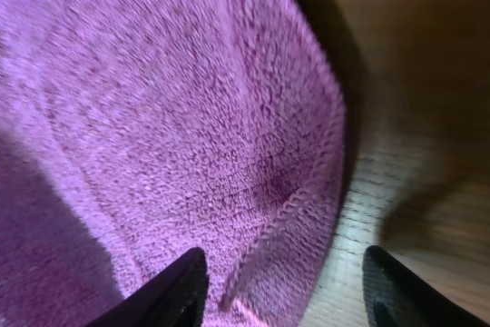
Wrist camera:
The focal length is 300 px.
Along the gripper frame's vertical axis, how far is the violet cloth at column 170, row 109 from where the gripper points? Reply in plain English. The gripper's vertical error to the violet cloth at column 170, row 109, expressed in its own frame, is 4.3 cm up.
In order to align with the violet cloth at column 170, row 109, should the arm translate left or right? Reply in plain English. Aligning the TCP with the violet cloth at column 170, row 109 requires a shift to the left.
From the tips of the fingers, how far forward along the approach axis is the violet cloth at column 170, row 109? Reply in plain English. The forward distance from the fingertips along the tool axis to the violet cloth at column 170, row 109 is 3.9 cm.
